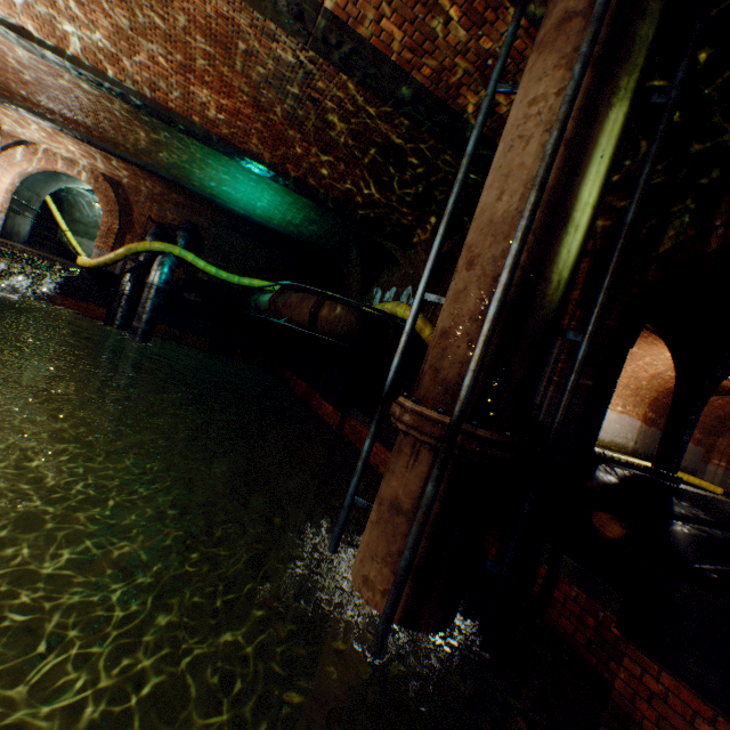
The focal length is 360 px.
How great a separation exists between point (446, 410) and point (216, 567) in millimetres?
8231

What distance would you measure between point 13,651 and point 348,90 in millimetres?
10183

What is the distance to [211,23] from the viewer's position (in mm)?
5441

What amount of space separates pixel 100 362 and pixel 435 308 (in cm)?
1225

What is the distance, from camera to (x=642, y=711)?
9.42 ft

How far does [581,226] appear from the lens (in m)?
2.95

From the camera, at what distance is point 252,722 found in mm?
5473

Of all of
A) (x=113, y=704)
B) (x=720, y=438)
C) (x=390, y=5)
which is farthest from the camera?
(x=720, y=438)

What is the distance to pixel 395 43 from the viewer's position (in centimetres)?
442

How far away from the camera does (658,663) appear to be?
9.42 feet

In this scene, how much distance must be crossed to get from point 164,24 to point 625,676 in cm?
1007

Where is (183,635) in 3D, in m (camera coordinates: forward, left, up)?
(6.66, 3.32, -4.94)

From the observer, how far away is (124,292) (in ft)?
44.6

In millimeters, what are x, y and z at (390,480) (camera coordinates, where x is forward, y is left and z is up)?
(3223, -227, -1022)

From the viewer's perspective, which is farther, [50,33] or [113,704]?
[50,33]

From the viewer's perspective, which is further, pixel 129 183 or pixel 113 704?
pixel 129 183

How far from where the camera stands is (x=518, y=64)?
14.2ft

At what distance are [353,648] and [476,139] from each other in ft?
15.6

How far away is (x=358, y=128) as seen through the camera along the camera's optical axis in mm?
6773

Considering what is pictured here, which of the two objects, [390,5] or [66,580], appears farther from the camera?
[66,580]

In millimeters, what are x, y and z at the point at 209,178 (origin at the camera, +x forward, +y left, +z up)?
(11898, 5075, 6079)

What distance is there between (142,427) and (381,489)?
47.7ft

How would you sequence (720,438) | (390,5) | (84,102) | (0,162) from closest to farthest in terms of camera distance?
(390,5) → (84,102) → (0,162) → (720,438)
